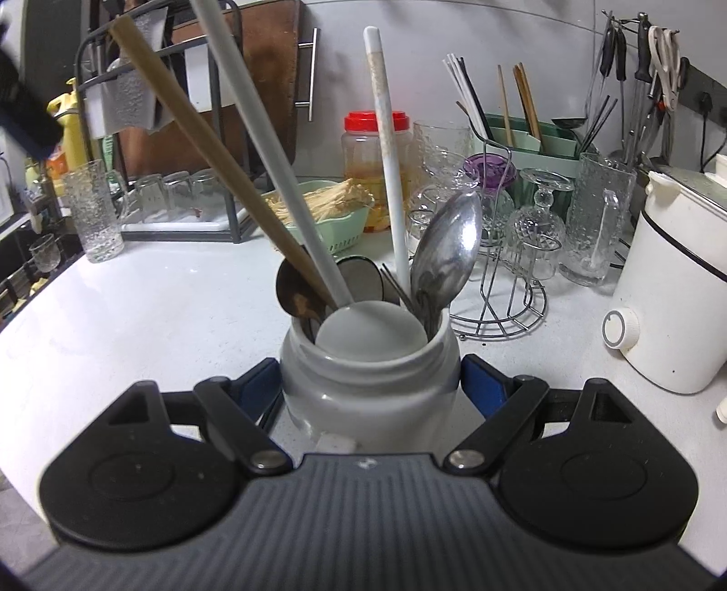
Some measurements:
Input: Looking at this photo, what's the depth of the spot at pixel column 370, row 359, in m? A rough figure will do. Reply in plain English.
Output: The camera sees the spot at pixel column 370, row 359 at a depth of 0.10m.
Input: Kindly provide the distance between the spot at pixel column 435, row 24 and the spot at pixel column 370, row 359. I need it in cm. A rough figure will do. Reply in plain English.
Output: The real-world distance between the spot at pixel column 435, row 24 and the spot at pixel column 370, row 359 is approximately 51cm.
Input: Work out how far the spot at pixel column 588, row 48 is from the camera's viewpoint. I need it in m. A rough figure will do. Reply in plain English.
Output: The z-distance from the camera to the spot at pixel column 588, row 48 is 0.35m.
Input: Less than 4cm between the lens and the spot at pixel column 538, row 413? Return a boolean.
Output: False
